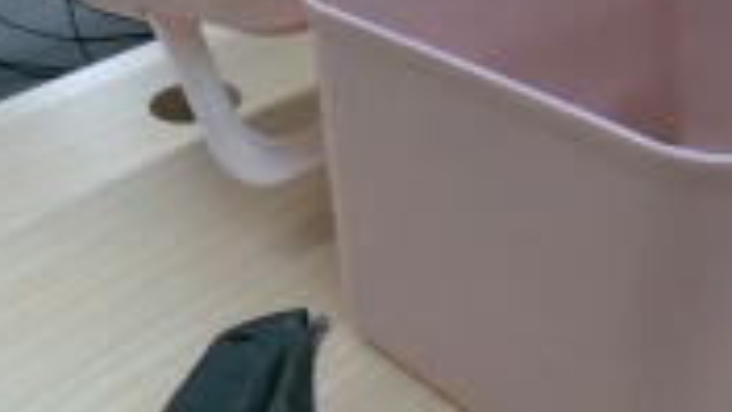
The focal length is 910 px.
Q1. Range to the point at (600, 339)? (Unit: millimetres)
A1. It's about 224mm away.

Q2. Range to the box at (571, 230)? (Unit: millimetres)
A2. It's about 215mm away.

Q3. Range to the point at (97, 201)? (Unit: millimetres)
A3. It's about 422mm away.

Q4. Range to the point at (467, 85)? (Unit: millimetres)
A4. It's about 222mm away.

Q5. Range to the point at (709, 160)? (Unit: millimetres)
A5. It's about 180mm away.

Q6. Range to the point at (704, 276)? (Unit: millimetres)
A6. It's about 199mm away.

